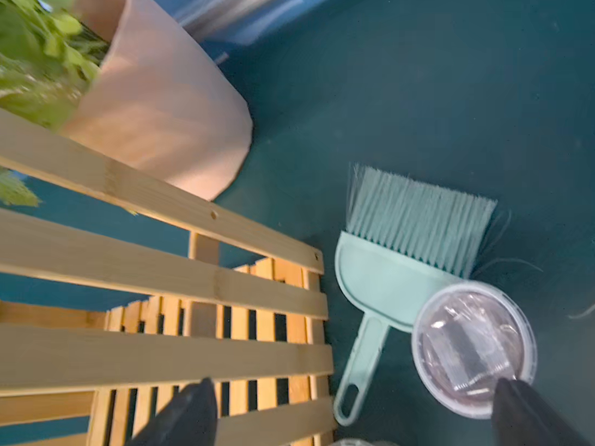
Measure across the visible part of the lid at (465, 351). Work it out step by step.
Actual size: about 6.8 cm
Edges: (426, 386), (518, 307)
Apparent size = sqrt((518 - 426)^2 + (386 - 307)^2) = 121 px
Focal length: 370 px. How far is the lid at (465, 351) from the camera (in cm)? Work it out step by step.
Distance from the camera = focal length * actual size / apparent size = 370 * 6.8 / 121 = 20.8 cm
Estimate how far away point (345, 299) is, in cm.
33.1
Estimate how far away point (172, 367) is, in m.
0.18
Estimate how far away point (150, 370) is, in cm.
17.3
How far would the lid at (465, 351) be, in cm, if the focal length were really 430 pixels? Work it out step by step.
Distance from the camera = focal length * actual size / apparent size = 430 * 6.8 / 121 = 24.2 cm
